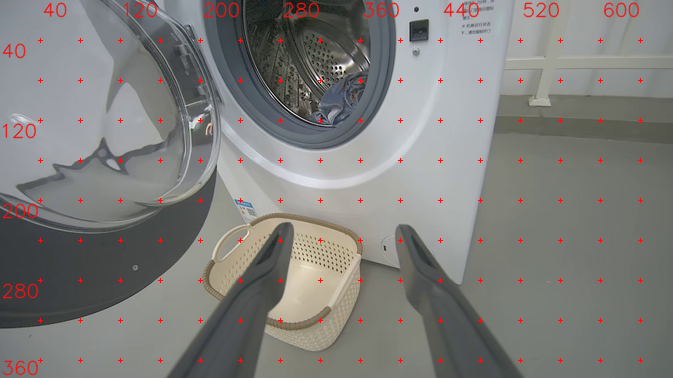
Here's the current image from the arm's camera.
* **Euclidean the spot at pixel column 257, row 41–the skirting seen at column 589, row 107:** 1.04 meters.
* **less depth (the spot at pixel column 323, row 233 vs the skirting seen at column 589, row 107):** The spot at pixel column 323, row 233.
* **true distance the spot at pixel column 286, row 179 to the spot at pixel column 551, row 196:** 0.67 meters.
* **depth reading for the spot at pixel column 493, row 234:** 0.57 meters.
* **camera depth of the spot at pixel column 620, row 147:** 0.76 meters.
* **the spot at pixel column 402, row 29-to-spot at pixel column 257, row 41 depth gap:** 0.24 meters.
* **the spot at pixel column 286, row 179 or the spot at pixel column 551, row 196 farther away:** The spot at pixel column 551, row 196.
